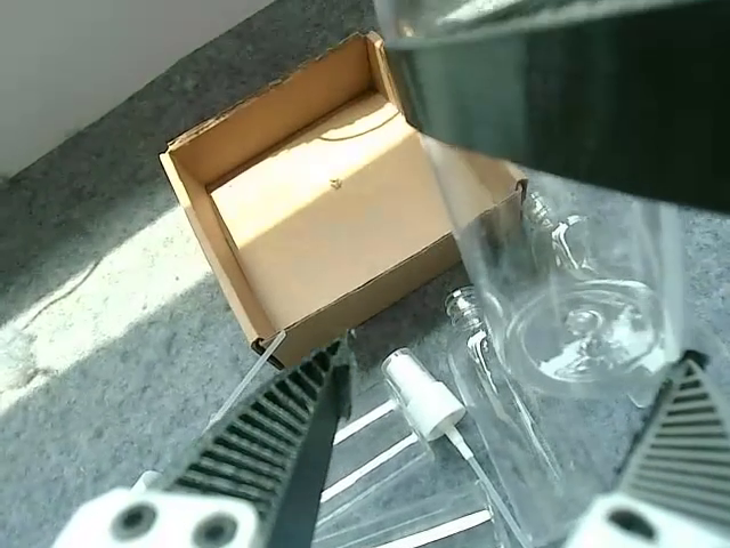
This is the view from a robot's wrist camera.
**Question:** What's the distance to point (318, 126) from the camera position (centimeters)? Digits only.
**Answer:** 35.1

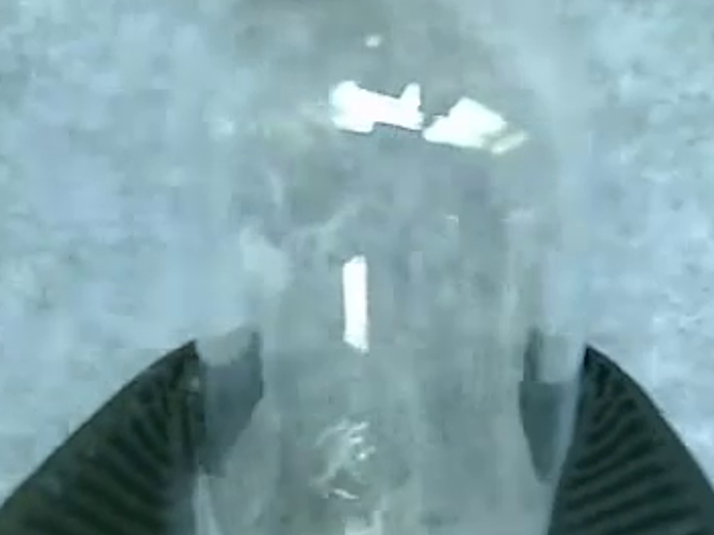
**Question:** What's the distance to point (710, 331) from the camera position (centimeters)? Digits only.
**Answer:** 12.2

